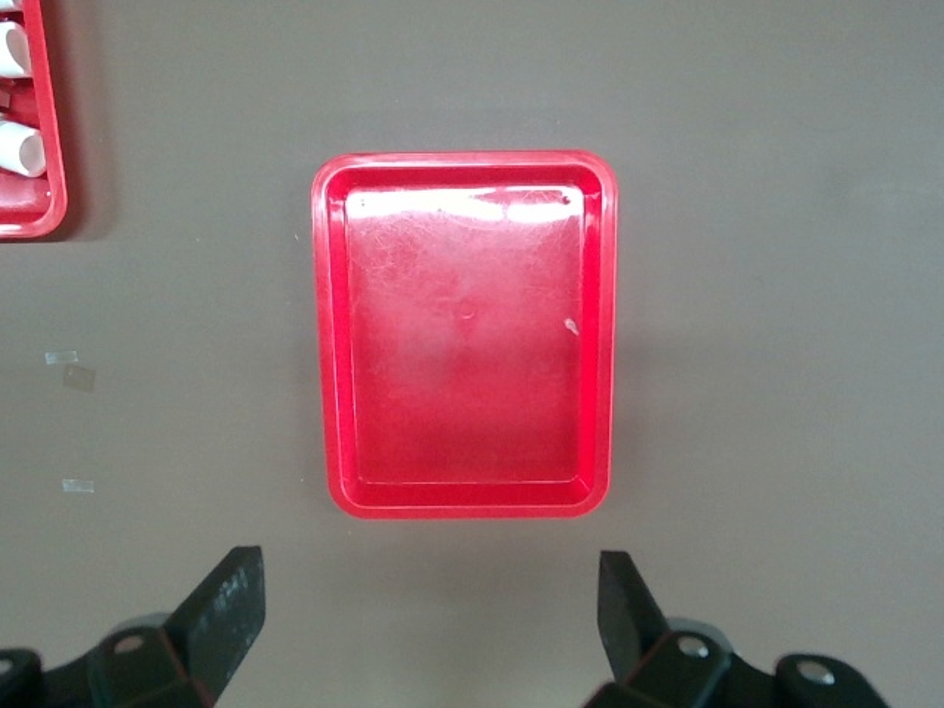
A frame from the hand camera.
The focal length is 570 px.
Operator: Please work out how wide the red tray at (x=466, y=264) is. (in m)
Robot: roughly 0.262 metres
